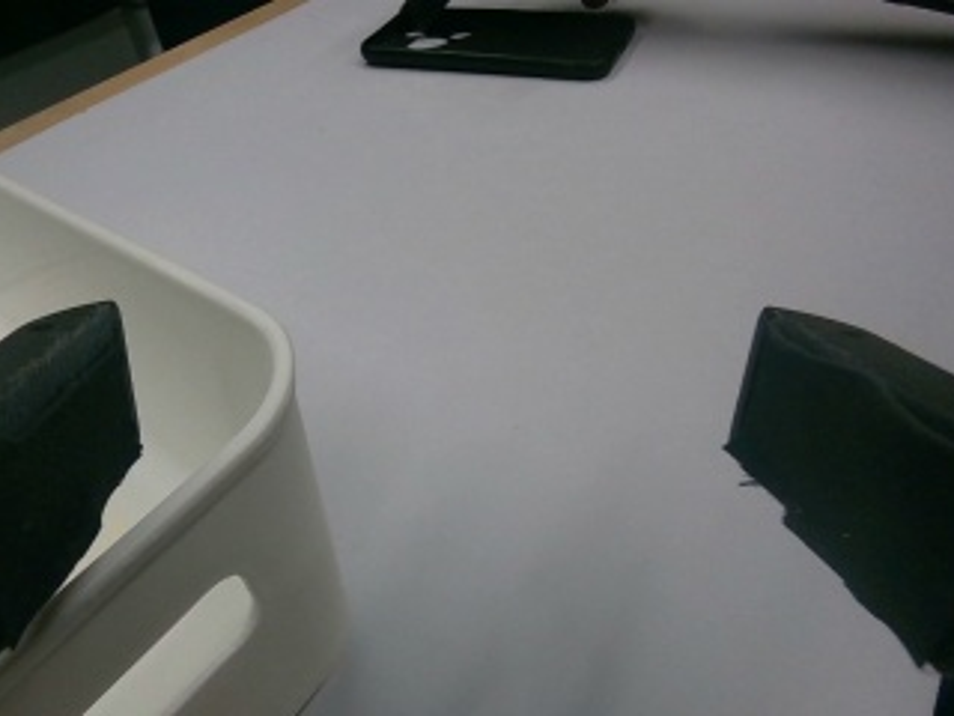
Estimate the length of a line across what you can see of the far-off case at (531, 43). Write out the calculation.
Actual span ~ 16.8 cm
Edges: (368, 38), (624, 47)
Span in the image = sqrt((624 - 368)**2 + (47 - 38)**2) = 256 px
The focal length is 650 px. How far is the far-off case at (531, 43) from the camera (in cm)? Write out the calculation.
Depth = focal length * actual span / span in the image = 650 * 16.8 / 256 = 42.7 cm
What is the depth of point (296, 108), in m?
0.405
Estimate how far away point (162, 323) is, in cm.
13.7
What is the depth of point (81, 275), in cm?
15.5
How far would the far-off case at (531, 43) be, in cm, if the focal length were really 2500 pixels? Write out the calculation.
Depth = focal length * actual span / span in the image = 2500 * 16.8 / 256 = 164.1 cm
